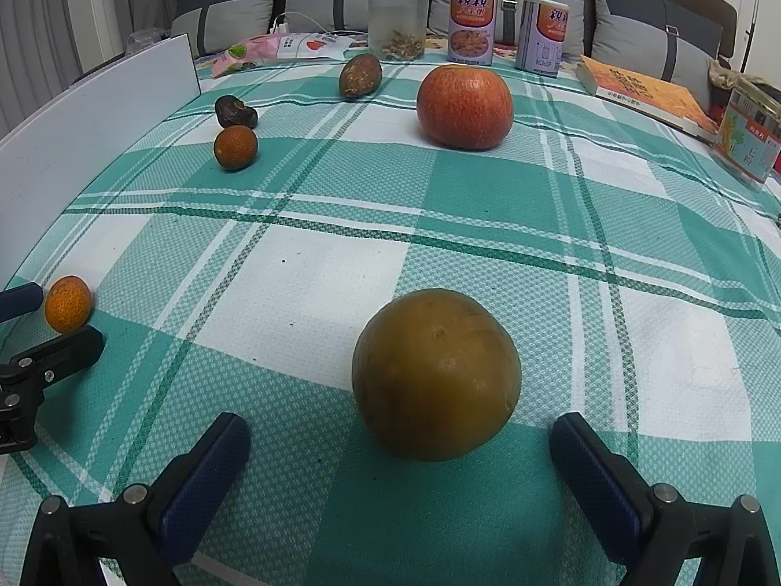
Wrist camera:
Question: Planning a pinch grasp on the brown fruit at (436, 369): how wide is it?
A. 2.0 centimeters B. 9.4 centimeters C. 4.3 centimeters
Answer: C.

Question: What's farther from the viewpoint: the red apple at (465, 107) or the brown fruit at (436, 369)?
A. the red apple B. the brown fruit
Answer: A.

